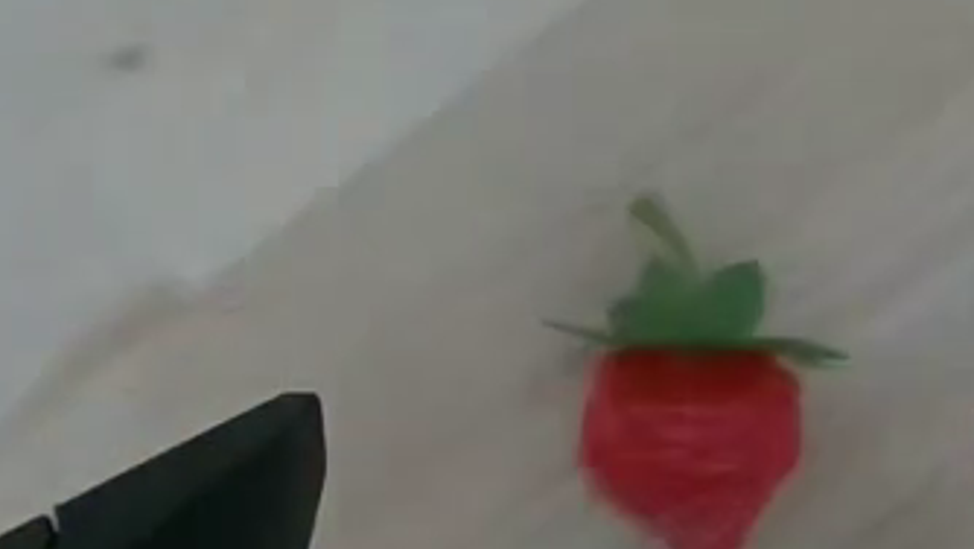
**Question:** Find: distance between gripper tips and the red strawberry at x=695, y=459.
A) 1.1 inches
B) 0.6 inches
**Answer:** B) 0.6 inches

